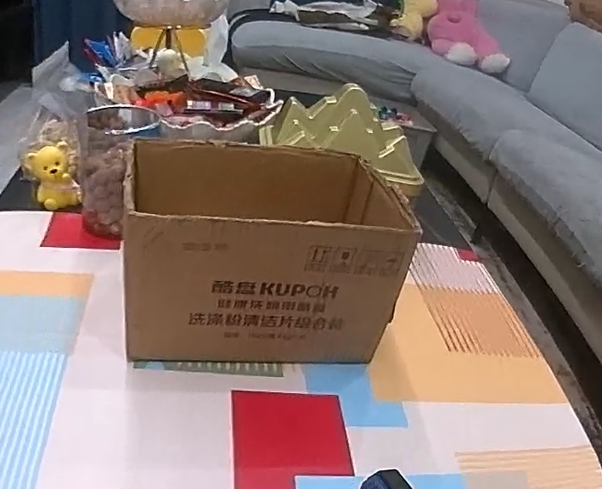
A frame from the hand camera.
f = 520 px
Could you check if the point at (362, 256) is closer to the camera than 10 inches? (Y/N)
N
If I'm looking through this camera, how far away is the point at (62, 161)? In inches, please. Round it. Say it as you would aloud.
Twenty-four inches
Could you work out the distance between the point at (211, 186) and the point at (362, 256)? In inches, please. Round it. Say it as you would aloud.
Seven inches
which one closer to camera, the point at (211, 186) or the point at (349, 13)?
The point at (211, 186)
Seen from the camera, which is farther off, the point at (153, 486) or the point at (24, 39)?
The point at (24, 39)
Can you tell how far the point at (585, 240) is from the camera? In inches, please. Round it. Say it as you would aloud.
Forty-three inches
